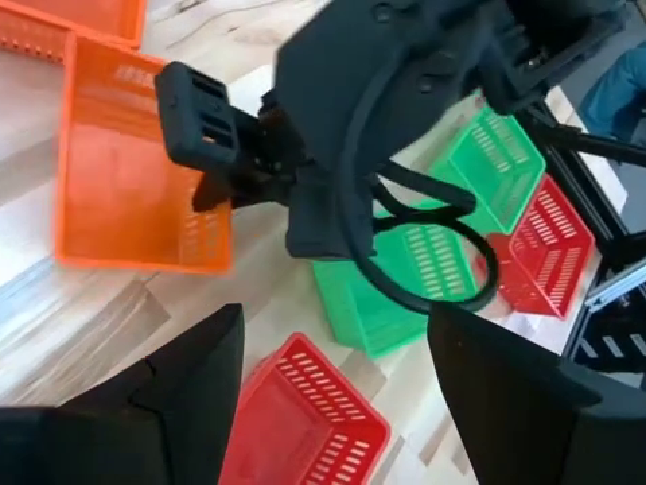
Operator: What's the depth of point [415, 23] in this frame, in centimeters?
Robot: 15.2 cm
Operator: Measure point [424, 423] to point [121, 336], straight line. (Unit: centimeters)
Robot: 29.4 cm
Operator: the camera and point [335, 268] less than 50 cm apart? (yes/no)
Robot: Yes
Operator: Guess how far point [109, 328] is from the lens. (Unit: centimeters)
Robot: 29.4 cm
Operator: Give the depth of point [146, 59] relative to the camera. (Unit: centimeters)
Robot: 28.7 cm
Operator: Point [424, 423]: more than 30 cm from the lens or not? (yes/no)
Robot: Yes
